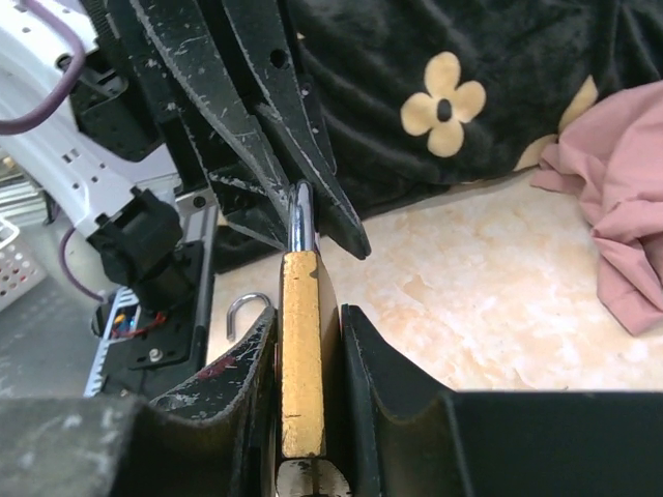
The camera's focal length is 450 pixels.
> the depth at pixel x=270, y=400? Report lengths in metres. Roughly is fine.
Close to 0.09 metres.
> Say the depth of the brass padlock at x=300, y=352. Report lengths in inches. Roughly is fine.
Close to 4 inches.
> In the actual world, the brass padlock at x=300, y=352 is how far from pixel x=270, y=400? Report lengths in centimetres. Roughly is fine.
It's about 1 centimetre.
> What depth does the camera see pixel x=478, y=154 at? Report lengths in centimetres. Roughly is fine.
About 55 centimetres.
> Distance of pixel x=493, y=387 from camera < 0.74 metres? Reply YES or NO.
YES.
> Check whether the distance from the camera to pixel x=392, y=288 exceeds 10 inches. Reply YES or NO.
YES.
